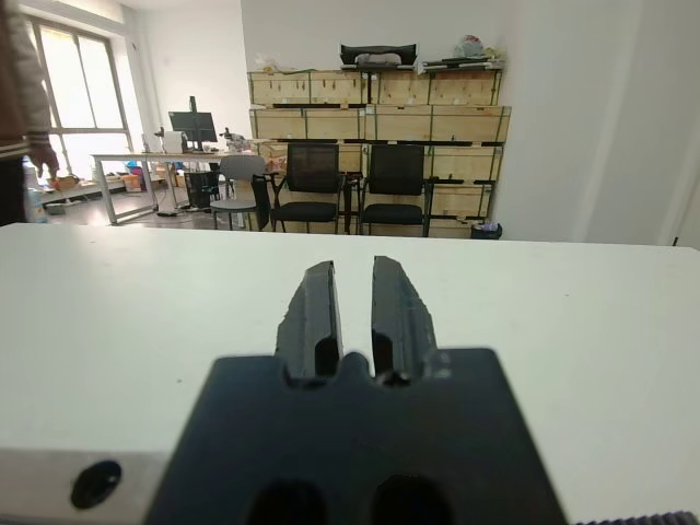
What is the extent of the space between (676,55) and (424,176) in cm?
189.0

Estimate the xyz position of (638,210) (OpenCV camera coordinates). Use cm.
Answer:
(213.4, -53.9, 247.7)

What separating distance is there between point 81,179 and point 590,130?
5336 millimetres

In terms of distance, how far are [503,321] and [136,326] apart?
14.99 inches

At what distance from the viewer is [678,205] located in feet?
7.785

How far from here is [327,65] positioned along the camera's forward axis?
2935mm

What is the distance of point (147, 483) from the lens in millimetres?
172

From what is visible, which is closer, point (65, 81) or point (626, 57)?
point (626, 57)

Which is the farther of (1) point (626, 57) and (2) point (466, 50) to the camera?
(2) point (466, 50)

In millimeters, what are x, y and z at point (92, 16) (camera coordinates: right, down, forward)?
(-3232, -3164, 3707)

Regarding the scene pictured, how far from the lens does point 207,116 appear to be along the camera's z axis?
3.903 m

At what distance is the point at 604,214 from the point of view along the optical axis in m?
2.554

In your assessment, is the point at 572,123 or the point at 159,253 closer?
the point at 159,253

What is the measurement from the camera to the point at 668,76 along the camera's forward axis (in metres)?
2.173

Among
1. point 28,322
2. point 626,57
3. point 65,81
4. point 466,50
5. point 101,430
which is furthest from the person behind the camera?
point 65,81

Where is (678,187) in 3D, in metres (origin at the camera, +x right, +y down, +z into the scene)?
(2.352, -0.689, 2.348)

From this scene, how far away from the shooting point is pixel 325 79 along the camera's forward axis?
2964 mm

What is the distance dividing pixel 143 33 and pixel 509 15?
4.335 metres

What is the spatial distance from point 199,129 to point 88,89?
168.2 centimetres

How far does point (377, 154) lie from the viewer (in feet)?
8.870

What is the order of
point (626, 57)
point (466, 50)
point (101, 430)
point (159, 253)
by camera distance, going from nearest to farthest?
point (101, 430) → point (159, 253) → point (626, 57) → point (466, 50)

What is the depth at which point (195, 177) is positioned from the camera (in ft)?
13.447

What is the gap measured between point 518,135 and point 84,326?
9.962ft
